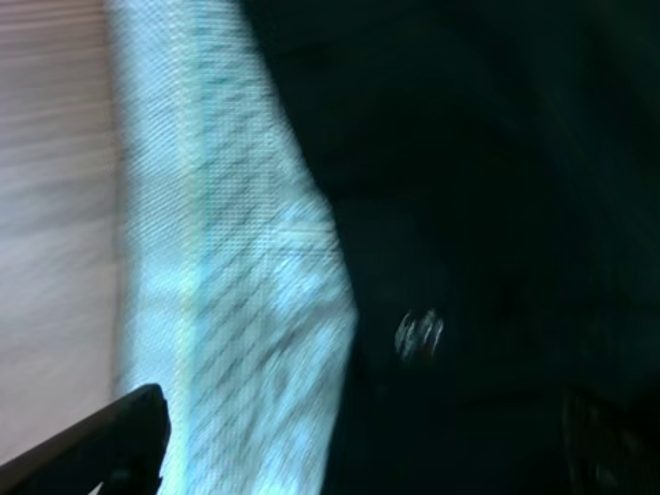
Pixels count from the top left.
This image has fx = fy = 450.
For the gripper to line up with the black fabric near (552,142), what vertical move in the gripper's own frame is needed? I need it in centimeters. Up: 3.2 cm.
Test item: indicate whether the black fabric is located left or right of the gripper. Right.
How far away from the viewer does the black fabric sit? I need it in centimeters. 17.9 cm.
